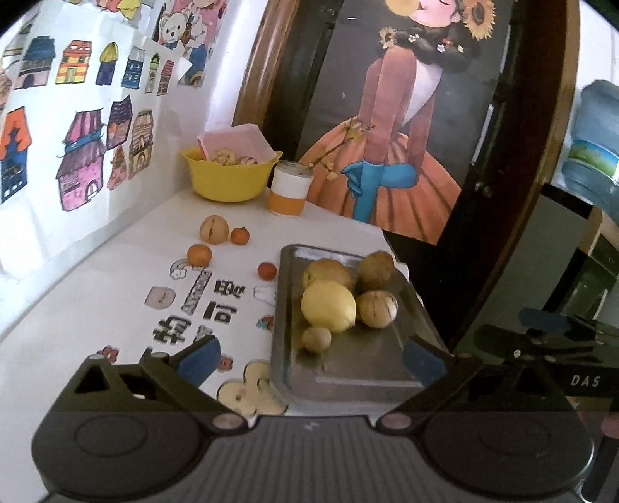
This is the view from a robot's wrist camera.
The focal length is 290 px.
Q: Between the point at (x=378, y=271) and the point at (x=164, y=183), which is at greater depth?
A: point at (x=164, y=183)
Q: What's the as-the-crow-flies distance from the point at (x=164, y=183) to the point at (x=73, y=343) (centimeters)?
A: 38.2
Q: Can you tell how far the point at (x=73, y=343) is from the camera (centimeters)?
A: 18.6
